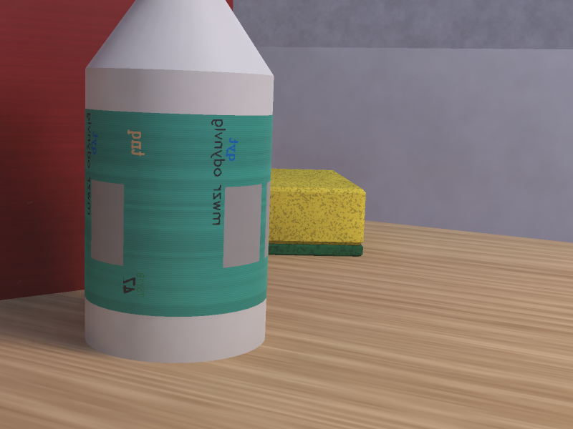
closest to lens, the sponge at x=315, y=214 or the spot at x=129, y=334: the spot at x=129, y=334
distance from camera to the spot at x=108, y=51: 0.260 m
the spot at x=217, y=174 z-depth: 0.256 m
the spot at x=24, y=267 depth: 0.334 m
3D distance between the sponge at x=315, y=214 and the spot at x=129, y=334: 0.194 m
measured distance the spot at x=66, y=182 to the spot at x=114, y=292: 0.094 m
